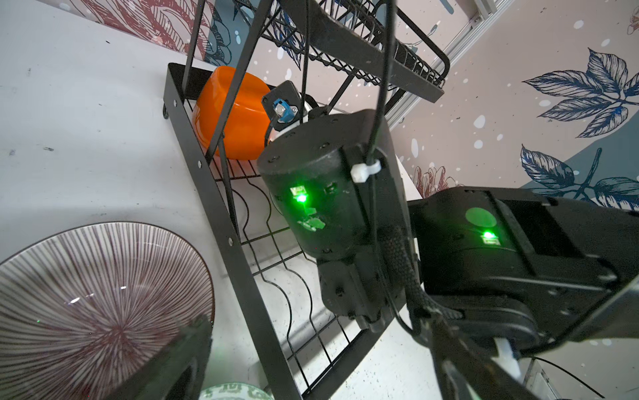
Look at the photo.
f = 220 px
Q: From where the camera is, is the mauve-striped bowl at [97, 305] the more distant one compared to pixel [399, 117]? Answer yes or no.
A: No.
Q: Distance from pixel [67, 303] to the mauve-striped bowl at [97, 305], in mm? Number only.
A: 15
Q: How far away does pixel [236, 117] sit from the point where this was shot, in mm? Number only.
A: 292
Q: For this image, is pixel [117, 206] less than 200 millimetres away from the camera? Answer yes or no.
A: No.
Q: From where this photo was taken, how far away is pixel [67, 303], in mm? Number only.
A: 148
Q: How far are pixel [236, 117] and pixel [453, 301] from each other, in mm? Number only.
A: 288
